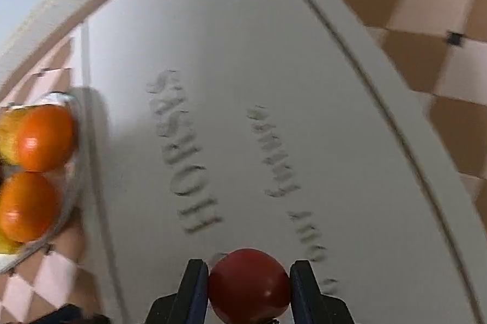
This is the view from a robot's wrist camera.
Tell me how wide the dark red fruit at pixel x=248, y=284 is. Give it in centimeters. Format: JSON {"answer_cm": 2.9}
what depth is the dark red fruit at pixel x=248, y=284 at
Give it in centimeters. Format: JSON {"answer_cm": 11.0}
